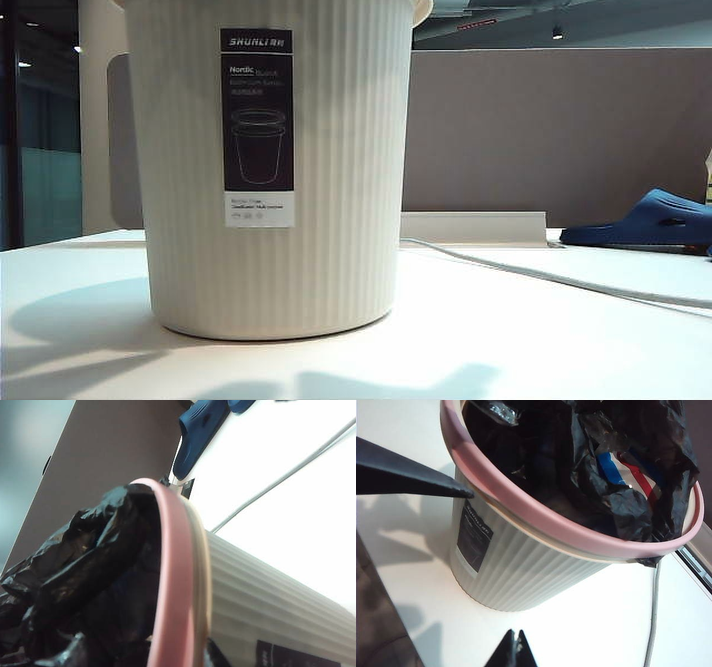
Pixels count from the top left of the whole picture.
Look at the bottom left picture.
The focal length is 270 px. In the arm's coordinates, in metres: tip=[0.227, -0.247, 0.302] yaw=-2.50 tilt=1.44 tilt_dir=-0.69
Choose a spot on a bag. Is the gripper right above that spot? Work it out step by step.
Bag: pixel (83, 568)
Where the gripper would land: (195, 660)
Gap right in the image: about -0.020 m
Gap up in the image: about 0.039 m
Image right, in the arm's axes = (cos(yaw), sin(yaw)) = (cos(-2.50), sin(-2.50)) = (-0.801, -0.598)
Image up, in the arm's axes = (-sin(yaw), cos(yaw)) = (0.598, -0.801)
Move = gap right * image right + gap up * image up = -0.020 * (-0.801, -0.598) + 0.039 * (0.598, -0.801) = (0.039, -0.019) m
Goal = tip + move = (0.227, -0.247) + (0.039, -0.019) = (0.266, -0.266) m
Distance to move = sqrt(0.039^2 + (-0.019)^2) = 0.043 m
Lined up (within 0.02 m)? 0.043 >= 0.02, so no
